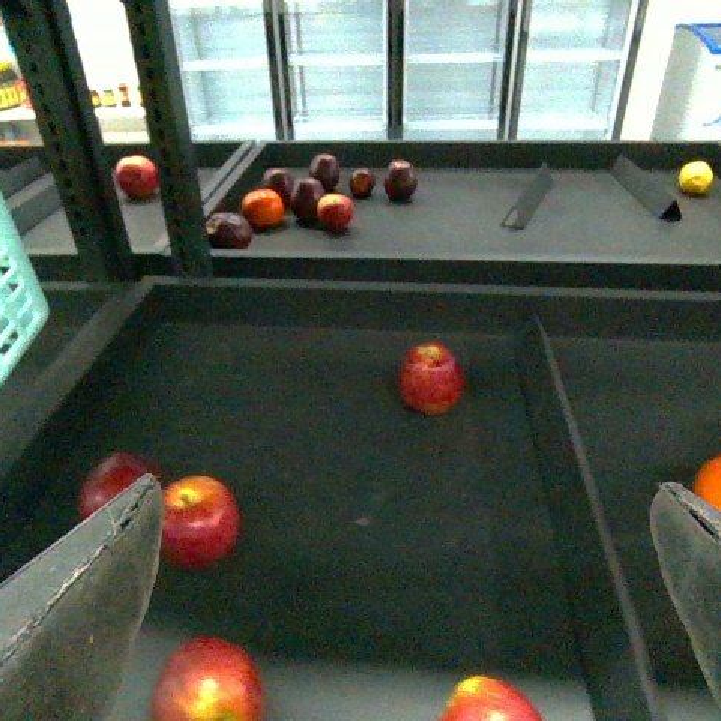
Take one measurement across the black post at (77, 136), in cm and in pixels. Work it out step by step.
Real size ≈ 7.5 cm
Endpoints: (45, 145), (100, 130)
Size in the image = √((100 - 45)² + (145 - 130)²) = 57 px
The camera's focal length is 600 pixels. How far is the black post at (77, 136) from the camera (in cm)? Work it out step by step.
Depth = focal length · real size / size in the image = 600 · 7.5 / 57 = 78.9 cm
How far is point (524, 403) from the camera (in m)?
0.762
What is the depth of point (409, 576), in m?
0.561
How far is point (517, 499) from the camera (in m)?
0.636
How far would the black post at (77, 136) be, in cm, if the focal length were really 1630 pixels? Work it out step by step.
Depth = focal length · real size / size in the image = 1630 · 7.5 / 57 = 214.5 cm
